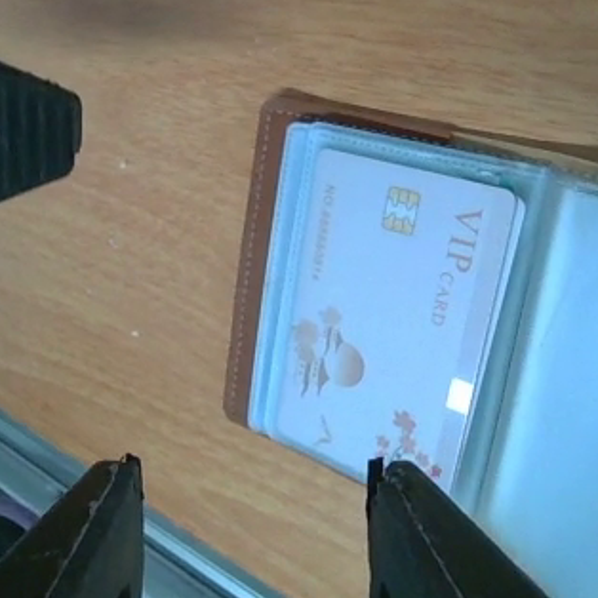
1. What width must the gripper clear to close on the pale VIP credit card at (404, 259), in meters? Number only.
0.055
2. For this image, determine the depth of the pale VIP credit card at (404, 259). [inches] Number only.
7.5
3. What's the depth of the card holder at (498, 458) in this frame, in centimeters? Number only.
18.3
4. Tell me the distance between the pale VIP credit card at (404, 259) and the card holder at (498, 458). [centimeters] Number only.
5.3
